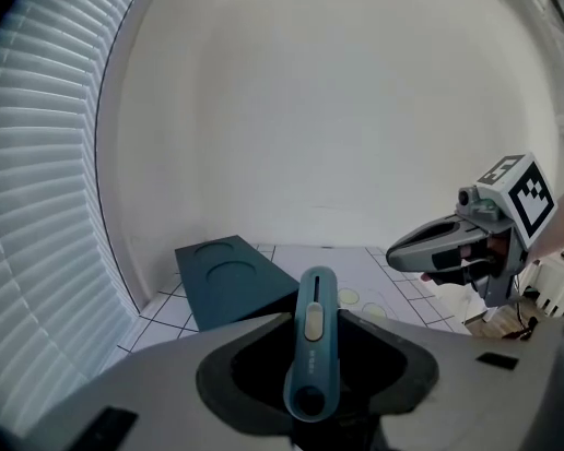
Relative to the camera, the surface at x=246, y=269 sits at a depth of 274 millimeters.
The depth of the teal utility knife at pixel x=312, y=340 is 83 millimeters.
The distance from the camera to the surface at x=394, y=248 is 156 millimeters.
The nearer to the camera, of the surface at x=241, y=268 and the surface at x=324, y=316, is the surface at x=324, y=316.
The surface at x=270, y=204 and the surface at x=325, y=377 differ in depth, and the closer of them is the surface at x=325, y=377.
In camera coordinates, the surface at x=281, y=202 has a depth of 467 millimeters.
